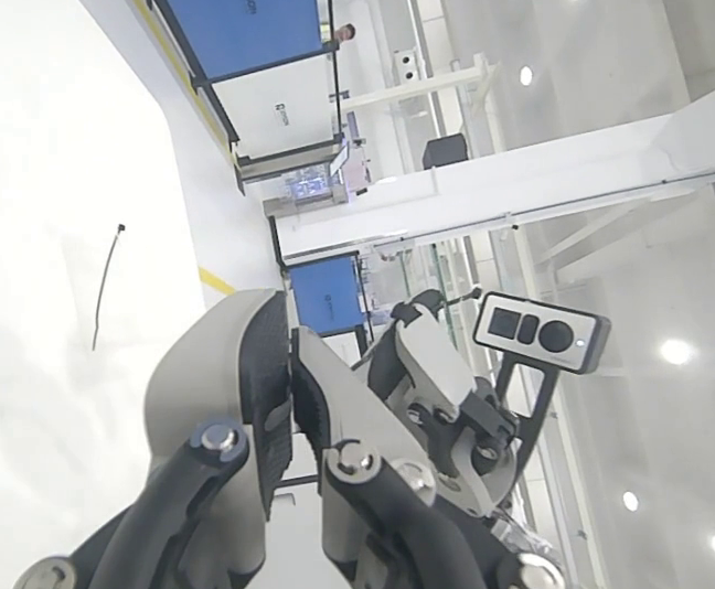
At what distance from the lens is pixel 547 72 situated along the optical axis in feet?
13.994

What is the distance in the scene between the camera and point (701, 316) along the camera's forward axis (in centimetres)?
346.9

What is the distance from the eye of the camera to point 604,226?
4.164m

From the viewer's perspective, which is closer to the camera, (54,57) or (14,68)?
(14,68)

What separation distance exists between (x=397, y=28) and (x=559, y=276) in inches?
109.19

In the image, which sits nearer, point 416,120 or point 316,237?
point 316,237

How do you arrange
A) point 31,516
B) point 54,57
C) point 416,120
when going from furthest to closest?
point 416,120
point 54,57
point 31,516

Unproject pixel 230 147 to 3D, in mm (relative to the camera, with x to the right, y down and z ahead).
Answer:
(-933, -1077, 3680)

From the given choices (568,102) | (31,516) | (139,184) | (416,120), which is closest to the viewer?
(31,516)

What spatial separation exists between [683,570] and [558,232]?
2.767m

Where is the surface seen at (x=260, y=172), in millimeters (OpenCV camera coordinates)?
(-766, -961, 4007)

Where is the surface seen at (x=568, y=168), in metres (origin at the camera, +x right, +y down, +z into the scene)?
(1.212, -0.729, 3.204)

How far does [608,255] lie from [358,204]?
78.59 inches

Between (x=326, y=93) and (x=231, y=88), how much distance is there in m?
0.645

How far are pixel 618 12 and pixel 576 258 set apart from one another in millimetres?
1840

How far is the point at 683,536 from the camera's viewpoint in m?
3.889

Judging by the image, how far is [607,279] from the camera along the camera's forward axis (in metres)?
4.247

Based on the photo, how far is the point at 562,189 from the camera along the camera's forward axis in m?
3.218

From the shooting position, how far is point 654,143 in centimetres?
308.8

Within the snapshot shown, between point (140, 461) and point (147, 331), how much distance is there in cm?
14.0

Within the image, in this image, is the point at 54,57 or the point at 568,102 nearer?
the point at 54,57

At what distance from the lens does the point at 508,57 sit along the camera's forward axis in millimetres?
4750

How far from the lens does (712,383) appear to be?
345.7 centimetres
